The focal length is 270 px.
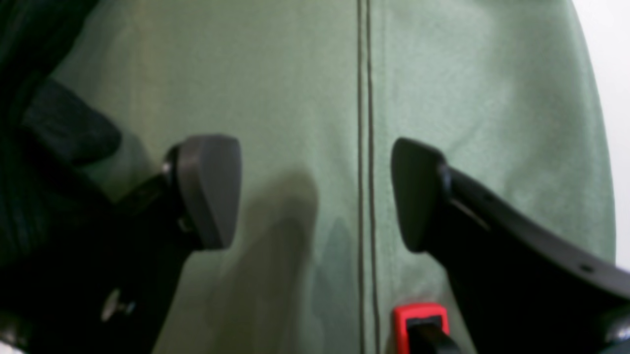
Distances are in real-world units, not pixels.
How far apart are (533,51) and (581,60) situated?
0.038 m

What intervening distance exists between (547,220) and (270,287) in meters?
0.179

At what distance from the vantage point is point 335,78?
0.166 m

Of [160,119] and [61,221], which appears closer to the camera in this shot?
[61,221]

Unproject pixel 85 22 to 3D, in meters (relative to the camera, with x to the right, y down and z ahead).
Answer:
(-0.126, -0.085, 0.145)

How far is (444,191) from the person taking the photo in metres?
0.070

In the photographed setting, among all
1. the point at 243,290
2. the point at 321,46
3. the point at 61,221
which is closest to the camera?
the point at 61,221

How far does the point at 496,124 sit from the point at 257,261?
6.94 inches

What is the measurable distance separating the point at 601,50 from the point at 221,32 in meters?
0.278

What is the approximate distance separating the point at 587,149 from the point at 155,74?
0.278 meters

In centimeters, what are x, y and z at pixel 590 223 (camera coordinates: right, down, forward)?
(18.2, 3.0, 17.5)

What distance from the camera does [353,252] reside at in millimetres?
152

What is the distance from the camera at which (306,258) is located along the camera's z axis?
14.7cm

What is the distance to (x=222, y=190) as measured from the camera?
0.269 feet

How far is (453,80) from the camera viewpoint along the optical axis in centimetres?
18.1

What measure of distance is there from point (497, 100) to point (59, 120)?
0.797 feet

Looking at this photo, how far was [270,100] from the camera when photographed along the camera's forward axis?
0.157m

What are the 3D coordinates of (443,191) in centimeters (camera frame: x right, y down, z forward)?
(3.3, 0.4, 7.0)

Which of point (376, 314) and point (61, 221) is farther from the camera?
point (376, 314)

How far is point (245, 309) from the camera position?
138 mm

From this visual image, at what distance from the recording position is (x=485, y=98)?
0.598ft

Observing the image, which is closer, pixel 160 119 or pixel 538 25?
pixel 160 119

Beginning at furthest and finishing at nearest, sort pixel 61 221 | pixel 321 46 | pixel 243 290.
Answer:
pixel 321 46 → pixel 243 290 → pixel 61 221
